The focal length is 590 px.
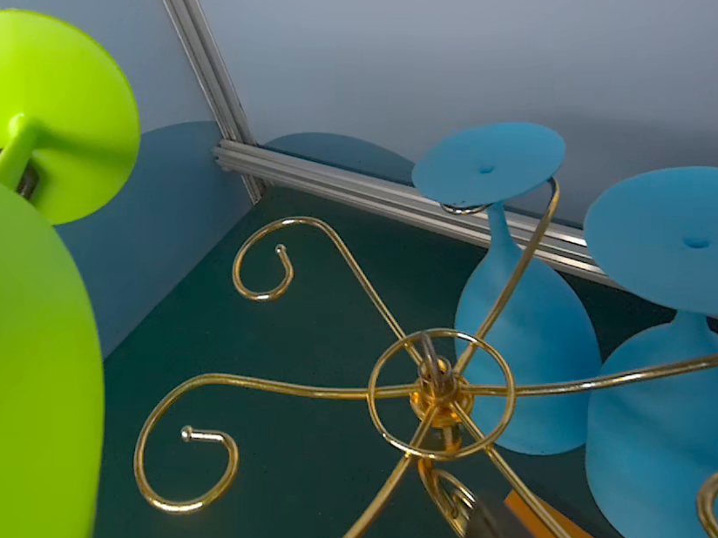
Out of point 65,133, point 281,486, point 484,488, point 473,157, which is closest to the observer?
point 65,133

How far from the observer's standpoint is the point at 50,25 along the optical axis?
16.8cm

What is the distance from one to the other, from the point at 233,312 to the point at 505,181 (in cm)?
54.0

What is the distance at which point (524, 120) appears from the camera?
611 millimetres

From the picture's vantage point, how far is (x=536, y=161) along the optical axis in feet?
1.053

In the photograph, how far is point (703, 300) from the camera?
0.238 meters

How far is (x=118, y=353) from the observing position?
79.1 cm

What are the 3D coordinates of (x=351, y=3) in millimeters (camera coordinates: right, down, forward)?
(-11, -275, 634)

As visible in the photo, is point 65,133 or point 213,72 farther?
point 213,72

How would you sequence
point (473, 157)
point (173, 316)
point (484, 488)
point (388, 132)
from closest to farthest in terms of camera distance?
point (473, 157) < point (484, 488) < point (388, 132) < point (173, 316)

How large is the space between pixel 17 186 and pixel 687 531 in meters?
0.330

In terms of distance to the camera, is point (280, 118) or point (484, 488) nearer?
point (484, 488)

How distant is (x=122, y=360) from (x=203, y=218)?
0.903ft

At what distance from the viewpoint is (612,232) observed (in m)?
0.271

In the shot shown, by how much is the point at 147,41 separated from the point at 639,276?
74.3 centimetres

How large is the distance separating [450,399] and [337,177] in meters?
0.576

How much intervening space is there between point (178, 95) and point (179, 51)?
6.1 centimetres

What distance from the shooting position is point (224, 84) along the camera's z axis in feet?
2.884

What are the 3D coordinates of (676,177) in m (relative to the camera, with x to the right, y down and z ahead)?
(0.133, -0.039, 0.282)

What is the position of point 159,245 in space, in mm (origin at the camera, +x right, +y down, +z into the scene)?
(-323, -37, 903)

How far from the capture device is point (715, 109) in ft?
1.643

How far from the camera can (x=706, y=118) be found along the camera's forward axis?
511 mm
